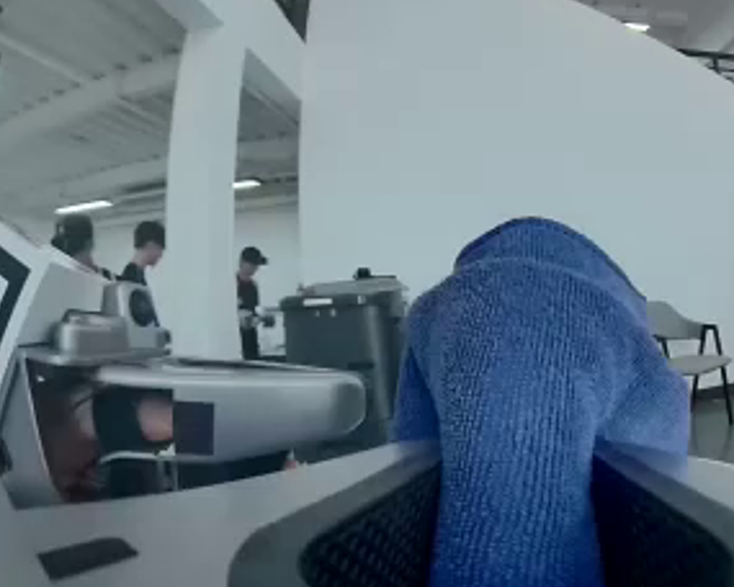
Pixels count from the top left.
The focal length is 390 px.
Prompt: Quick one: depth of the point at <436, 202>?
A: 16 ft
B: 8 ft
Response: B

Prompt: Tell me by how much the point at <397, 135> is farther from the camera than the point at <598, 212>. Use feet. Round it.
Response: 1 ft.

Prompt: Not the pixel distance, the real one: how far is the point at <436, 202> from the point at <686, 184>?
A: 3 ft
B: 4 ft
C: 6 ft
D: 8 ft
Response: C

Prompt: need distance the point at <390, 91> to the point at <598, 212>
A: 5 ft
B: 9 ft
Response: A

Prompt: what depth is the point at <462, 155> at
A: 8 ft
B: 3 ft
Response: A

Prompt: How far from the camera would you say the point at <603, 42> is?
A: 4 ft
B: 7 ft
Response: B

